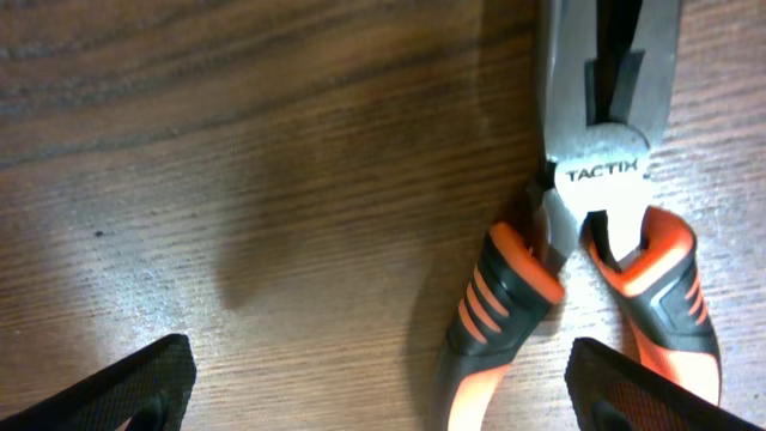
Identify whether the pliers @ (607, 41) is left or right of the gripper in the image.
right
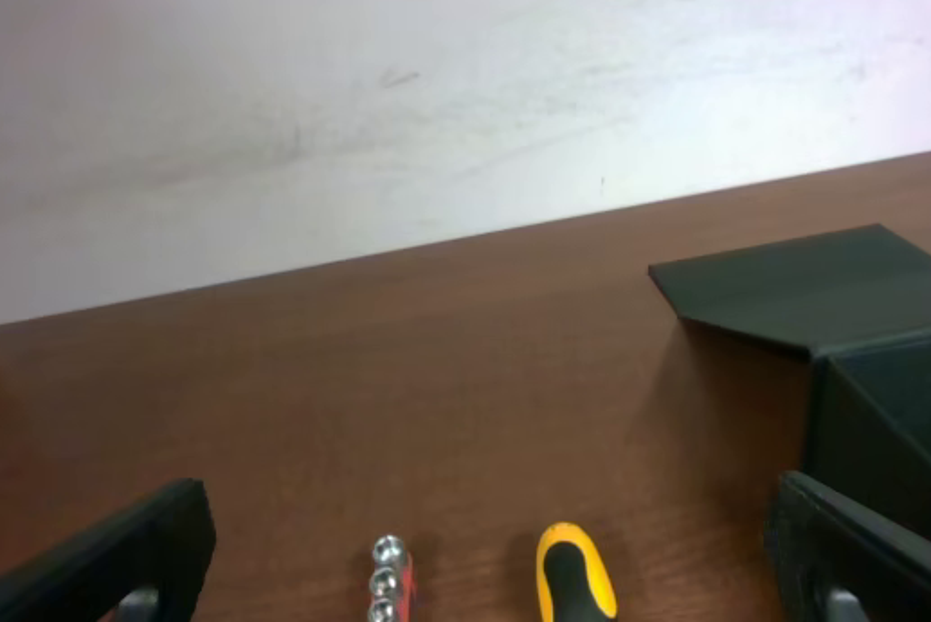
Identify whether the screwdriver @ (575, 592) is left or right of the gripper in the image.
right
